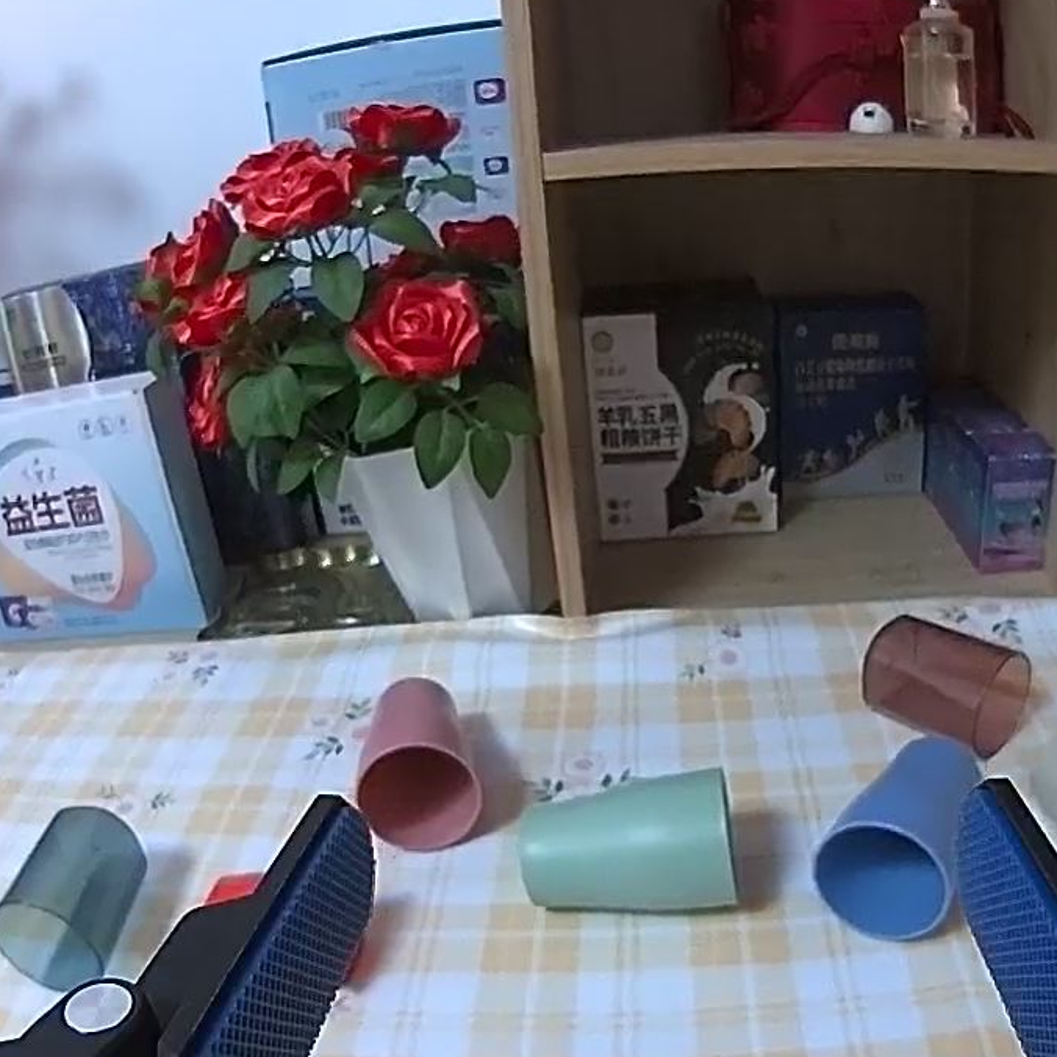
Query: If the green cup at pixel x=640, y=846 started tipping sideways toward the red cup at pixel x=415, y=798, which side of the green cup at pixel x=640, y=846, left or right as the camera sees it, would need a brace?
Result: Left.
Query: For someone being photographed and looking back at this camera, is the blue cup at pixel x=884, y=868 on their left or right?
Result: Left.
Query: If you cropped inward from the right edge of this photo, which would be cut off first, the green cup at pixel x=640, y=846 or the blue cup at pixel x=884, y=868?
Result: The blue cup.
